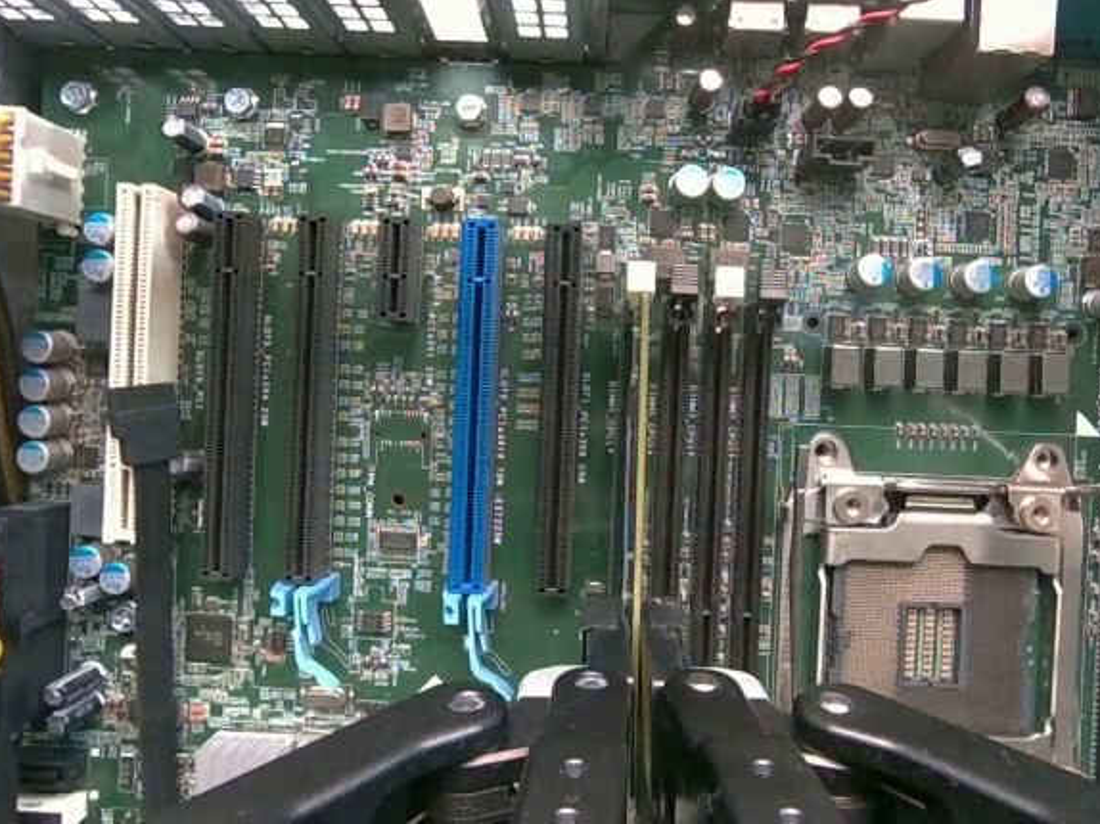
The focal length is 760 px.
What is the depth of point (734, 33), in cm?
17.9
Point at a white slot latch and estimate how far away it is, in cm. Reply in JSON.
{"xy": [642, 278], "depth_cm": 17.2}
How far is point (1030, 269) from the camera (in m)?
0.184
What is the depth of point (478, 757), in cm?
9.5
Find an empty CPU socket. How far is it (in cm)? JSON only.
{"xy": [930, 616], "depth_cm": 18.8}
